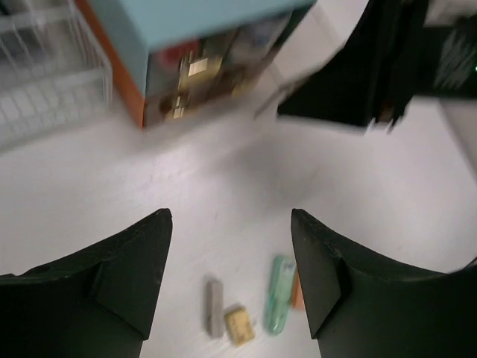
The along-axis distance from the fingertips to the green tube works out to 2.5 cm.
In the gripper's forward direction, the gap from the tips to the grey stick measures 1.1 cm.
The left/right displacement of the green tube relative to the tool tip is 4.9 cm to the right.
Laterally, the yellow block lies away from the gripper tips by 0.5 cm to the right.
